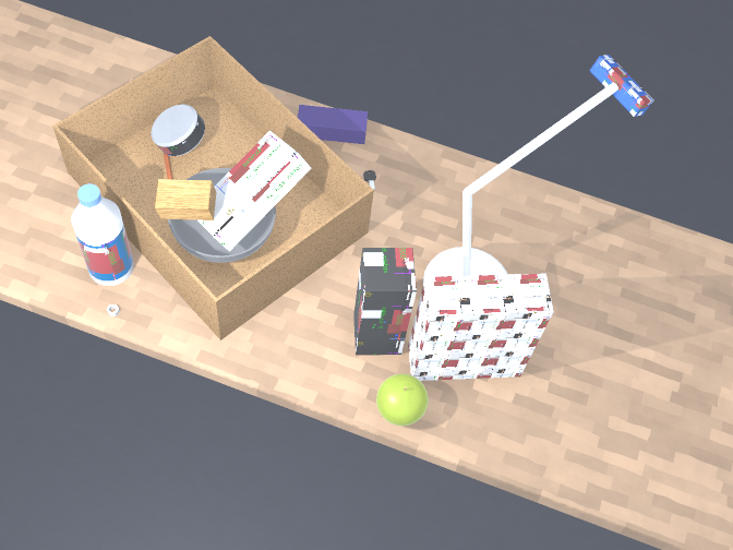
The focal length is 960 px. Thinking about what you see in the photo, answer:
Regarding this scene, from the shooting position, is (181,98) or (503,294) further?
(181,98)

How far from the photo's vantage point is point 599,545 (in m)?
2.21

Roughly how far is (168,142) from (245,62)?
4.550ft

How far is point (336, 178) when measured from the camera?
1.52m

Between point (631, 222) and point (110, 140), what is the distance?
2.872ft

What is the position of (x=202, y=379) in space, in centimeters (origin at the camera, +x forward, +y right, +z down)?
(235.1, -40.0, 25.4)

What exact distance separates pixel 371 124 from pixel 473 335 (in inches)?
20.32

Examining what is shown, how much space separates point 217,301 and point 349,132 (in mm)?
434

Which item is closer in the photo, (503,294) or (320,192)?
(503,294)

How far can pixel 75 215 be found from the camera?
53.32 inches

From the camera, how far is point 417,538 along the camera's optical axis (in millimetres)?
2192

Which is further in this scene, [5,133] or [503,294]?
[5,133]

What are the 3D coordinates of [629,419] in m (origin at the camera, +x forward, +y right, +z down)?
(1.427, 0.392, 0.215)

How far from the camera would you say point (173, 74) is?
5.197ft

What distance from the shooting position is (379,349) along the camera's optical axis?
1.43 metres

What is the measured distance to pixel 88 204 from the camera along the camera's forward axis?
1.32 meters

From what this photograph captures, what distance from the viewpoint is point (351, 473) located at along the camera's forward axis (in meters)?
2.26

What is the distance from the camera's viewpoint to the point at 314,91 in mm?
2836

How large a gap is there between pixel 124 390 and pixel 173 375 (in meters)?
0.12

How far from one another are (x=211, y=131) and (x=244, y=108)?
69 millimetres

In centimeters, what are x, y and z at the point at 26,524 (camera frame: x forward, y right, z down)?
(214.6, -75.5, 55.4)
